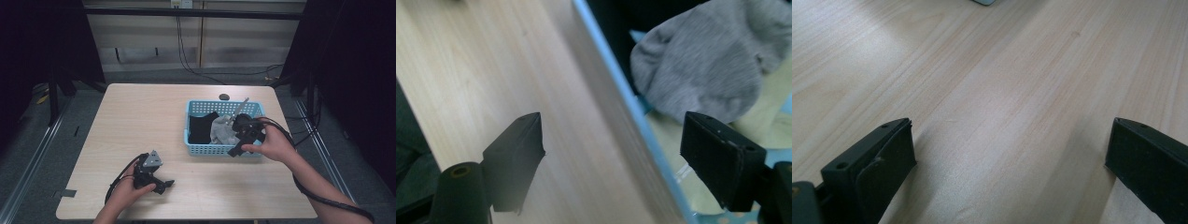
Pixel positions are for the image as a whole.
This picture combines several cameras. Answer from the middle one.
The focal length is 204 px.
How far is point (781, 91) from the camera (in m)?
0.186
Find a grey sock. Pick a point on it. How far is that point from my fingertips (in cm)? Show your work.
Where the fingertips would meet: pixel (609, 123), depth ≈ 11.2 cm
Grey sock: pixel (701, 74), depth ≈ 16.9 cm
Ahead = object depth - fingertip depth = 16.9 - 11.2 = 5.7 cm
Right of the fingertips ≈ 8.2 cm
Down from the fingertips ≈ -3.8 cm
Distance = sqrt(ahead^2 + right^2 + down^2) = sqrt(5.7^2 + 8.2^2 + (-3.8)^2) = 10.7 cm
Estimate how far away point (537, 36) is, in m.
0.218
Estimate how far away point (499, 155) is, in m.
0.064
